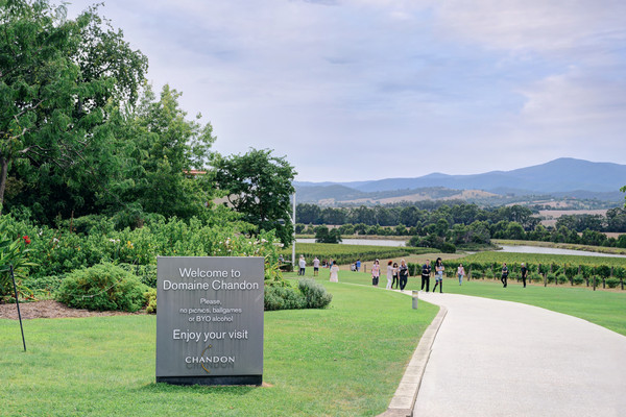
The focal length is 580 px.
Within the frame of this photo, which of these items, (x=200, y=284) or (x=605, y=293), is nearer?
(x=200, y=284)

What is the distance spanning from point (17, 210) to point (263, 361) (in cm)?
2178

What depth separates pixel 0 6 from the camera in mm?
25422

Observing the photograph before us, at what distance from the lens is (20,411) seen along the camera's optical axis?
6082 mm

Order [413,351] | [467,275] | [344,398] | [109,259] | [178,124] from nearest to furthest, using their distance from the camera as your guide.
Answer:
[344,398], [413,351], [109,259], [178,124], [467,275]

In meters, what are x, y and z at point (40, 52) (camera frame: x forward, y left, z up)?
(26.34, 12.32, 7.05)

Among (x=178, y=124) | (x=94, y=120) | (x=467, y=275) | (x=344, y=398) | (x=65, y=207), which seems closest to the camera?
(x=344, y=398)

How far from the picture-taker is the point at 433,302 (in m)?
22.8

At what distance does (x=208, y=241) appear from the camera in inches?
787

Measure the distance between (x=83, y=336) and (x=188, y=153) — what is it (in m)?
28.4

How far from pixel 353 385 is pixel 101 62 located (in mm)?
37711

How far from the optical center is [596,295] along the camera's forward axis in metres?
32.7

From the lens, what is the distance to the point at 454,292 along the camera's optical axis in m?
32.5

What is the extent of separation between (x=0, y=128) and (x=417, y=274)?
42783 millimetres

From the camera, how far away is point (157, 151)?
120ft

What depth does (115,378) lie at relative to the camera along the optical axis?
7715 mm

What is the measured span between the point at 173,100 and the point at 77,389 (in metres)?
34.5

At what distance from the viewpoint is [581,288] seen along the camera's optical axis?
44.4m

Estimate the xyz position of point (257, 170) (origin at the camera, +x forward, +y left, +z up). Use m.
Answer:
(53.22, 5.09, 3.48)

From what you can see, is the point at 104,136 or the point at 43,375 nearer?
the point at 43,375

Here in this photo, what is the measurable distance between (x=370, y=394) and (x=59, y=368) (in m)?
4.30

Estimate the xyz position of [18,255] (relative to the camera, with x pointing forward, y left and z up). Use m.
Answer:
(14.55, 7.35, -1.18)

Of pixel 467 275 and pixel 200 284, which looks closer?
pixel 200 284
